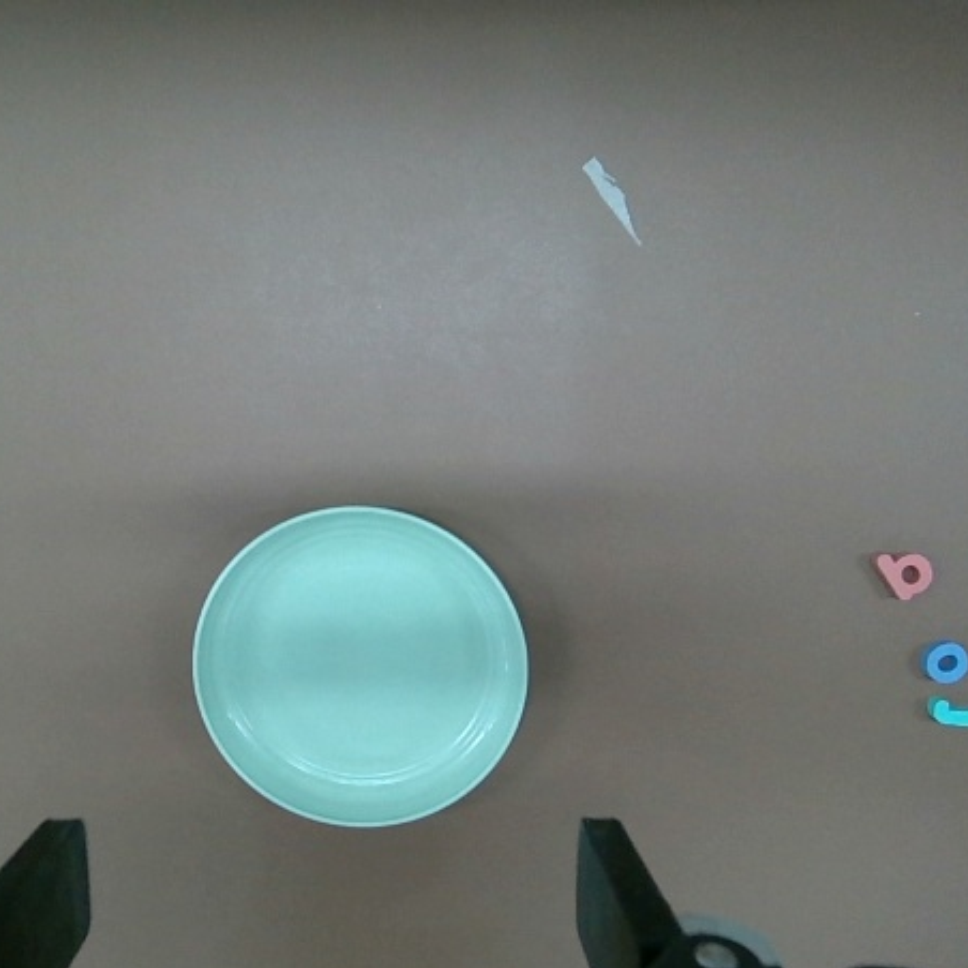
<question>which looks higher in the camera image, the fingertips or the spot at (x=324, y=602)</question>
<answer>the spot at (x=324, y=602)</answer>
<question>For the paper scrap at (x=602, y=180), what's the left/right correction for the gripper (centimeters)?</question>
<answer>13.0 cm right</answer>
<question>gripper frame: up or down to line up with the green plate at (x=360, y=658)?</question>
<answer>down</answer>
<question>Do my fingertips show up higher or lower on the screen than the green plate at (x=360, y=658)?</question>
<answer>lower</answer>
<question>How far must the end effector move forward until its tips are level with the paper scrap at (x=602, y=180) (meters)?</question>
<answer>0.319 m</answer>
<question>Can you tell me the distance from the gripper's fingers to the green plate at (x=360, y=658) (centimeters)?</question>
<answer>35.1 cm</answer>
